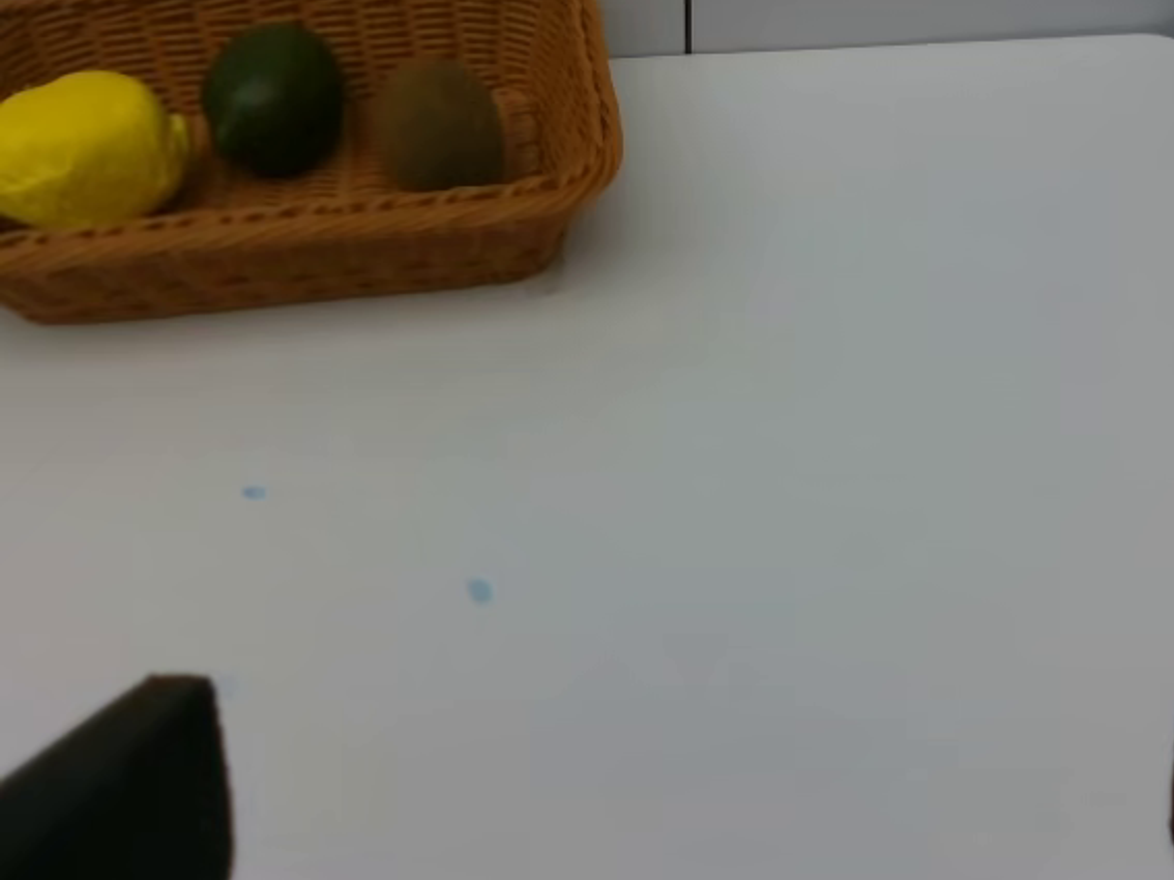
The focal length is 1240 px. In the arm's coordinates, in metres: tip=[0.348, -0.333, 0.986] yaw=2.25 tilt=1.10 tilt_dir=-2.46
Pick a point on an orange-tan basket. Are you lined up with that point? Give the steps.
Orange-tan basket: at (309, 253)
Spot straight below the gripper: below the image
Offset right in the image ≈ -0.146 m
Offset up in the image ≈ 0.326 m
Image right, in the arm's axes = (cos(yaw), sin(yaw)) = (cos(2.25), sin(2.25)) = (-0.628, 0.778)
Image up, in the arm's axes = (-sin(yaw), cos(yaw)) = (-0.778, -0.628)
Move = offset right * image right + offset up * image up = -0.146 * (-0.628, 0.778) + 0.326 * (-0.778, -0.628) = (-0.162, -0.318) m
New position = tip + move = (0.348, -0.333) + (-0.162, -0.318) = (0.186, -0.651) m
Length of the move = sqrt((-0.162)^2 + (-0.318)^2) = 0.357 m
Lined up (within 0.02 m)? 0.357 >= 0.02, so no
